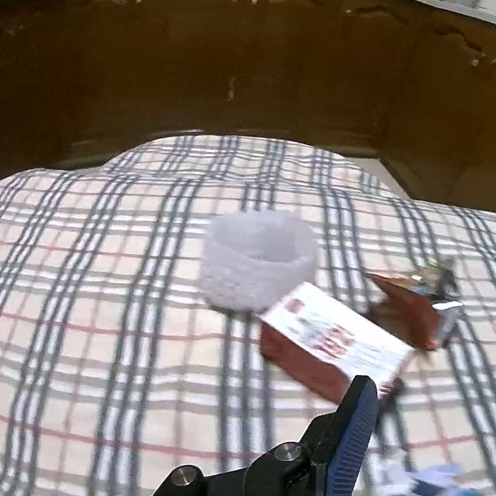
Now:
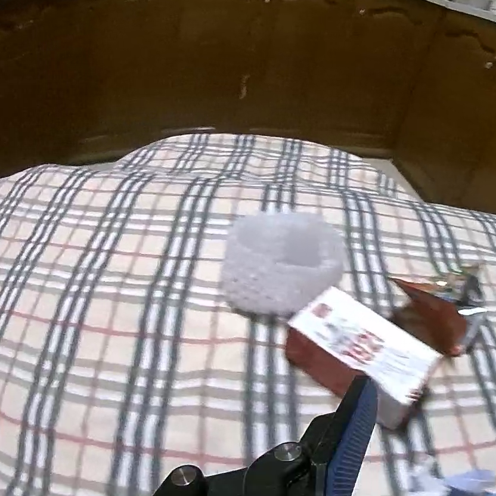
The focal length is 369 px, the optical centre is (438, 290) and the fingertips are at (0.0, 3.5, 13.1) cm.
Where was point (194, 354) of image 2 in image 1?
[172, 350]
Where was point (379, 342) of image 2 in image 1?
[350, 336]
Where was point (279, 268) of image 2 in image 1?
[255, 265]
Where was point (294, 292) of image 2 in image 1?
[269, 288]
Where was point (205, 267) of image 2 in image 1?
[185, 266]
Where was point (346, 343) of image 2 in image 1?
[317, 337]
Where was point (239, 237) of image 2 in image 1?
[216, 235]
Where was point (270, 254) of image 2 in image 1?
[246, 251]
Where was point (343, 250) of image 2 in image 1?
[319, 246]
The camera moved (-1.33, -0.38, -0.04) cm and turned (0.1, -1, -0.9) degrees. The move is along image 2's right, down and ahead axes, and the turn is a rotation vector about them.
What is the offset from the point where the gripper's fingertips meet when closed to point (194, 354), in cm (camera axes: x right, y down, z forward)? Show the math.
Same point in image 1: (172, 350)
Lens distortion: too large to triangulate
Estimated depth: about 18.4 cm
Right of the camera: about -14.7 cm
Down from the camera: about 3.8 cm
From the fingertips = (right, down, depth) - fingertips = (-14.7, 3.8, 18.4) - (0.0, 3.5, 13.1) = (-14.7, 0.3, 5.3) cm
Would the fingertips close on that exact spot? no
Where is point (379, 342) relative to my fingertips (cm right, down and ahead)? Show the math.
Same point in image 1: (350, 336)
Lens distortion: small
With the camera's turn undone = (350, 336) rotated by (-0.1, 1, 0.9) degrees = (356, 335)
Disparity in x = 356 - 379 = -23 px
Pixels from centre = 356 - 438 = -82 px
Depth = (focal length * move right - pixels from centre * move ahead) / disparity = (369 * (-1.33) - (-82) * (-0.04)) / (-23) = (-490.77 - 3.28) / (-23) = -494.05 / (-23) = 21.5 cm
Right of the camera = (x - centre x) * depth / focal length = (379 - 438) * 21.5 / 369 = -3.4 cm
Down from the camera = (y - centre y) * depth / focal length = (342 - 290) * 21.5 / 369 = 3.0 cm
From the fingertips = (right, down, depth) - fingertips = (-3.4, 3.0, 21.5) - (0.0, 3.5, 13.1) = (-3.4, -0.5, 8.4) cm
Would the fingertips close on that exact spot? no
